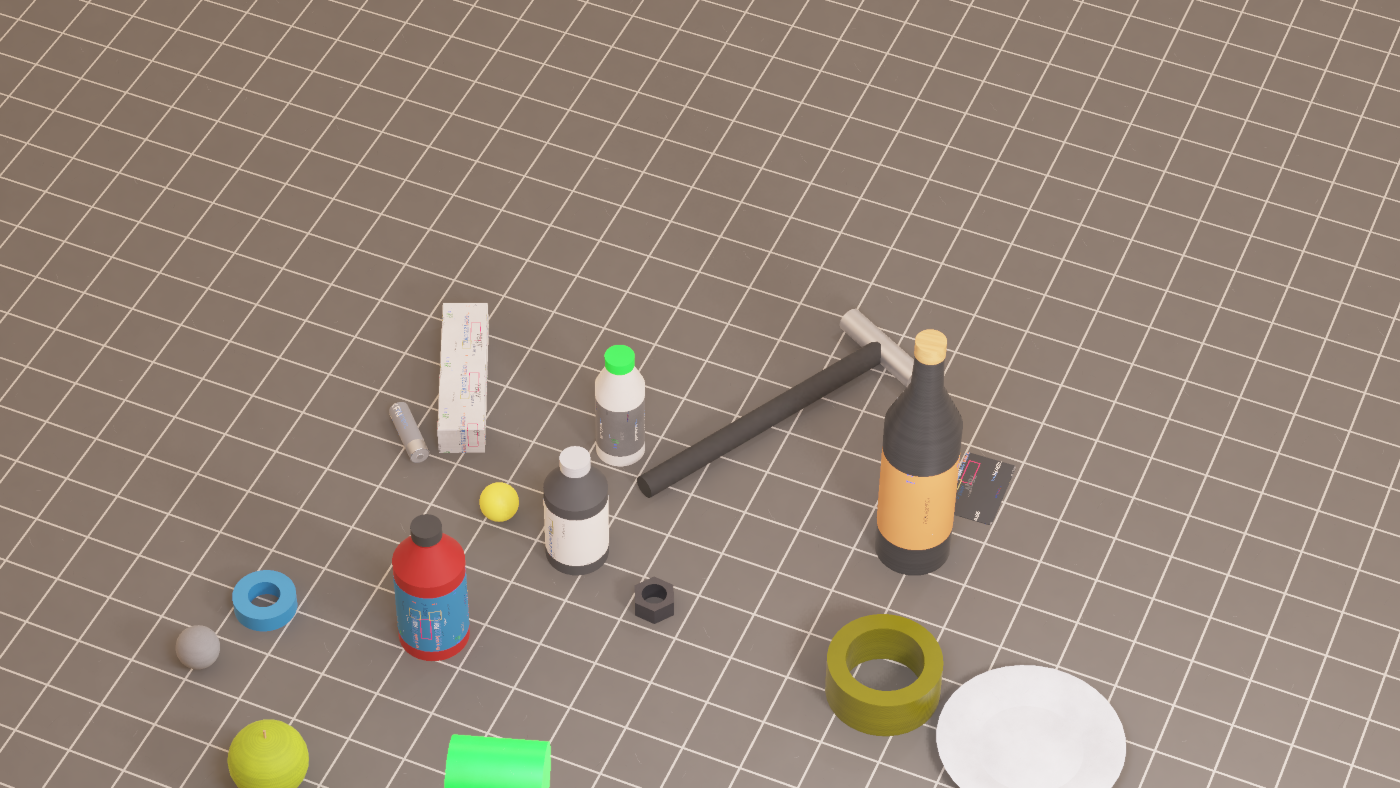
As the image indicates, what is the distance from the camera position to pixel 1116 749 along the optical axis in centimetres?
313.9

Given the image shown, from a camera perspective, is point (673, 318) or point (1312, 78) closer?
point (673, 318)

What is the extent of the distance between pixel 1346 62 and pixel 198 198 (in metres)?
1.326

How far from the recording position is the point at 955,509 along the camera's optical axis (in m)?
3.359

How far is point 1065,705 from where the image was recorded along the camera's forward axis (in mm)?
3183

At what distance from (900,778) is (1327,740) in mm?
414

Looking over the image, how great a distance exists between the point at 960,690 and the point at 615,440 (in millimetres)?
452

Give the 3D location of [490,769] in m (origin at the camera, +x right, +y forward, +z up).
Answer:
(-0.162, 2.552, -0.290)

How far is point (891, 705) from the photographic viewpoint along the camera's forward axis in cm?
313.1

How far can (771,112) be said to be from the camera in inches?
148.00

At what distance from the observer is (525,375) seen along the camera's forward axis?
347.9cm

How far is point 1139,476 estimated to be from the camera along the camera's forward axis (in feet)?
11.132

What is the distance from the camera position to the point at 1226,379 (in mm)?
3486

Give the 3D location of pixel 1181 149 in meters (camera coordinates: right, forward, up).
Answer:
(0.543, 3.725, 0.276)

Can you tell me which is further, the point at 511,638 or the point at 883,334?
the point at 883,334

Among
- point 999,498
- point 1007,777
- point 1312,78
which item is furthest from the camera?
point 1312,78

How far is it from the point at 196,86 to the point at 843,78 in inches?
29.18
